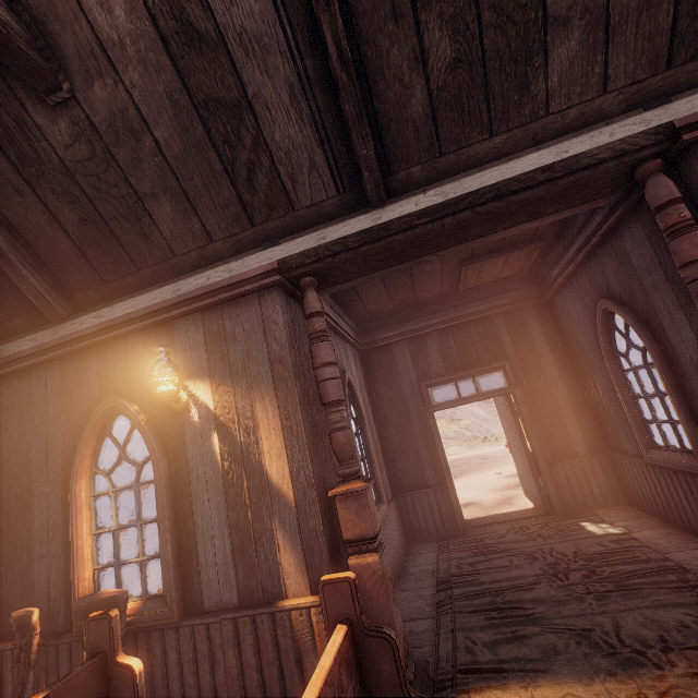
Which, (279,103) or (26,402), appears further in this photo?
(26,402)

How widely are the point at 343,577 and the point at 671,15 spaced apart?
192 inches

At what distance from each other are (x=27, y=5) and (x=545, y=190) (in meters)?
4.61

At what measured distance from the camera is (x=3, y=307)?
4.32 metres

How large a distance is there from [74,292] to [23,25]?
2476 millimetres

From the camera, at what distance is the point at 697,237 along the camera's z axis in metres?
2.82

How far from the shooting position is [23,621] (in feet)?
10.8

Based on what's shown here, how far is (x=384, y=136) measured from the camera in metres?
3.30

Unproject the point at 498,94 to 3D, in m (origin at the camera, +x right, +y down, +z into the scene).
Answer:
(1.34, -2.27, 3.11)

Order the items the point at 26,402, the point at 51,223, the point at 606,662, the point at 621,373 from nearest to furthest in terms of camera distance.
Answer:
the point at 606,662 → the point at 51,223 → the point at 26,402 → the point at 621,373

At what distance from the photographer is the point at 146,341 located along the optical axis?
3.92 m

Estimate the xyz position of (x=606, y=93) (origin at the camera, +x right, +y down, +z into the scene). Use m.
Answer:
(2.29, -2.27, 3.10)

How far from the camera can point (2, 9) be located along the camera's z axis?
270cm

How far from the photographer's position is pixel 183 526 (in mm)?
3400

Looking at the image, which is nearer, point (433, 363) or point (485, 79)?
point (485, 79)

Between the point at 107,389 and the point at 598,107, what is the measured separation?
5686mm

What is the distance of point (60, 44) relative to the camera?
2.95 m

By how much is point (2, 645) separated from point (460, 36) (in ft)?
23.9

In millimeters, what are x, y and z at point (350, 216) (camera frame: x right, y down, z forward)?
(17, -1396, 3676)

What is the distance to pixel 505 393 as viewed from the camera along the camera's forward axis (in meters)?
6.52

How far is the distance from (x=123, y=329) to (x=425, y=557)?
5.42 m

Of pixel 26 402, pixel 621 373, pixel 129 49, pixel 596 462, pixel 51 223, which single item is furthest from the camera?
pixel 596 462

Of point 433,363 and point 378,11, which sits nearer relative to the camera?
point 378,11
